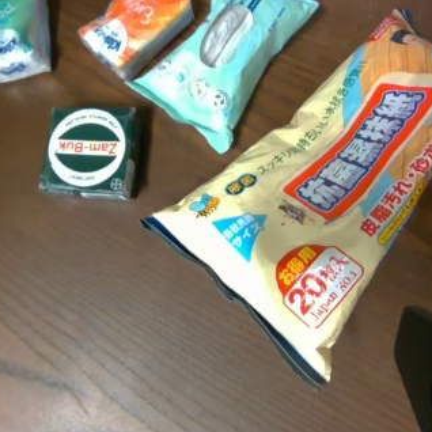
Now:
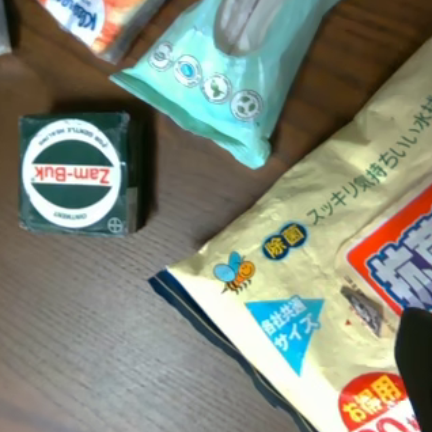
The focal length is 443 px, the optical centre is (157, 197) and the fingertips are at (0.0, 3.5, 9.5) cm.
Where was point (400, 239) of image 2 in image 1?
[317, 174]
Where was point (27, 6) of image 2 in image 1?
[67, 44]
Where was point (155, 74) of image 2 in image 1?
[158, 79]
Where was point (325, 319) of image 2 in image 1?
[267, 225]
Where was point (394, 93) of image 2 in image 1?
[313, 98]
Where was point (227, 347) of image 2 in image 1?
[196, 261]
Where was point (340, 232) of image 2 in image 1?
[278, 177]
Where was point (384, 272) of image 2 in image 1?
[306, 192]
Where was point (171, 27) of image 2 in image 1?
[170, 54]
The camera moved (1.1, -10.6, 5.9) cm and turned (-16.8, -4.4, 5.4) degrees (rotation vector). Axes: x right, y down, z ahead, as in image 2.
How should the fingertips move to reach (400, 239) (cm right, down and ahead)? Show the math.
In image 1: (317, 174)
Lens distortion: small
With the camera's turn undone = (317, 174) rotated by (16.8, 4.4, -5.4) degrees = (360, 16)
Disparity in y = 16 - 239 = -223 px
Pixels from centre = 16 - 197 = -181 px
Depth = (focal length × move down - pixels from centre × move ahead) / disparity = (443 × (-10.6) - (-181) × 5.9) / (-223) = (-4695.8 - (-1067.9)) / (-223) = -3627.9 / (-223) = 16.3 cm
Right of the camera = (x - centre x) × depth / focal length = (400 - 157) × 16.3 / 443 = 8.9 cm
Down from the camera = (y - centre y) × depth / focal length = (239 - 197) × 16.3 / 443 = 1.5 cm
Offset = (right, down, depth) - fingertips = (8.9, 1.5, 16.3) - (0.0, 3.5, 9.5) = (8.9, -2.0, 6.8) cm
Between the fingers? no
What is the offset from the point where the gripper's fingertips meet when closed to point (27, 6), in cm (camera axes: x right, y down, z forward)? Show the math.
In image 1: (67, 44)
Lens distortion: small
With the camera's turn undone = (67, 44) rotated by (16.8, 4.4, -5.4) degrees = (68, -109)
Disparity in y = -109 - 6 = -115 px
Pixels from centre = -109 - 197 = -306 px
Depth = (focal length × move down - pixels from centre × move ahead) / disparity = (443 × (-10.6) - (-306) × 5.9) / (-115) = (-4695.8 - (-1805.4)) / (-115) = -2890.4 / (-115) = 25.1 cm
Right of the camera ≈ -7.4 cm
Down from the camera ≈ -11.0 cm
Offset = (right, down, depth) - fingertips = (-7.4, -11.0, 25.1) - (0.0, 3.5, 9.5) = (-7.4, -14.5, 15.6) cm
Between the fingers? no
